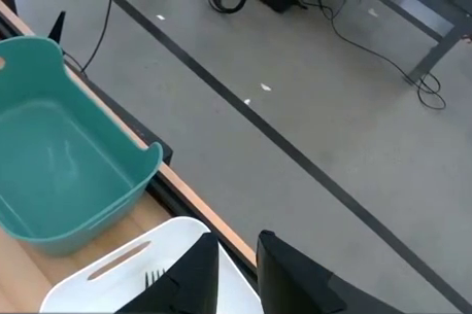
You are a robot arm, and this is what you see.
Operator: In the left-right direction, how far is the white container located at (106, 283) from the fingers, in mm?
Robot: Left by 96 millimeters.
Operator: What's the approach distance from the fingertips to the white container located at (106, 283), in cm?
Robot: Roughly 13.6 centimeters.
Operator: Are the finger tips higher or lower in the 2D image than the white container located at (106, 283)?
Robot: Higher.
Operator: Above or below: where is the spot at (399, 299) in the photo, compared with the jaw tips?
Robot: Below.
